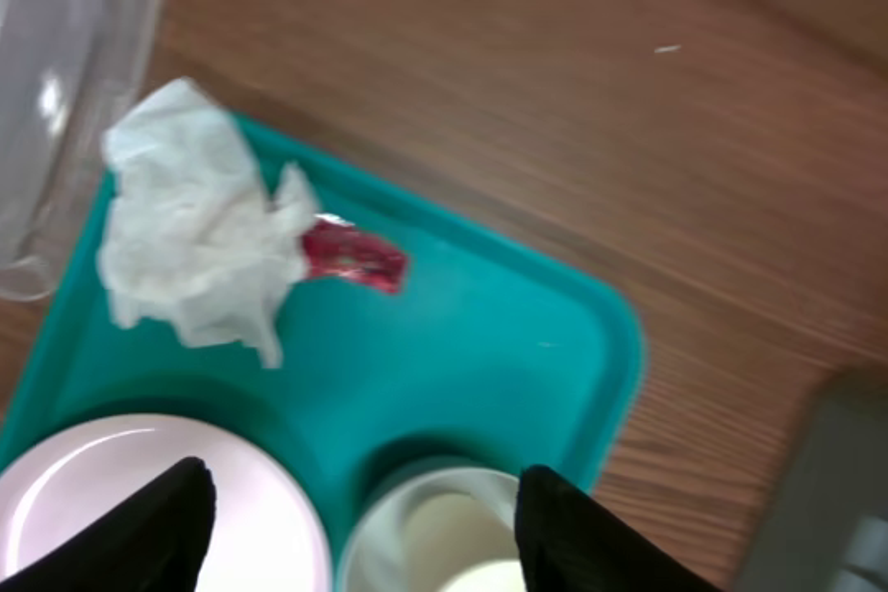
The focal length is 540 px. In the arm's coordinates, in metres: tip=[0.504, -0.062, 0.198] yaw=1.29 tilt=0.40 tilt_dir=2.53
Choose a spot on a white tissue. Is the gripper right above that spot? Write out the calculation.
White tissue: at (203, 262)
Spot straight below the gripper: (315, 329)
Gap right in the image ≈ -0.055 m
Gap up in the image ≈ 0.036 m
Image right, in the arm's axes = (cos(yaw), sin(yaw)) = (cos(1.29), sin(1.29)) = (0.277, 0.961)
Image up, in the arm's axes = (-sin(yaw), cos(yaw)) = (-0.961, 0.277)
Move = gap right × image right + gap up × image up = -0.055 × (0.277, 0.961) + 0.036 × (-0.961, 0.277) = (-0.050, -0.043) m
Goal = tip + move = (0.504, -0.062) + (-0.050, -0.043) = (0.454, -0.105) m
Length of the move = √((-0.050)² + (-0.043)²) = 0.066 m
Lined up (within 0.02 m)? 0.066 ≥ 0.02, so no
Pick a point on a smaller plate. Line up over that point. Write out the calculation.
Smaller plate: at (96, 461)
Spot straight below the gripper: (315, 329)
Gap right in the image ≈ -0.116 m
Gap up in the image ≈ -0.068 m
Image right, in the arm's axes = (cos(yaw), sin(yaw)) = (cos(1.29), sin(1.29)) = (0.277, 0.961)
Image up, in the arm's axes = (-sin(yaw), cos(yaw)) = (-0.961, 0.277)
Move = gap right × image right + gap up × image up = -0.116 × (0.277, 0.961) + (-0.068) × (-0.961, 0.277) = (0.033, -0.130) m
Goal = tip + move = (0.504, -0.062) + (0.033, -0.130) = (0.537, -0.192) m
Length of the move = √(0.033² + (-0.130)²) = 0.134 m
Lined up before moving (within 0.02 m)? 0.134 ≥ 0.02, so no
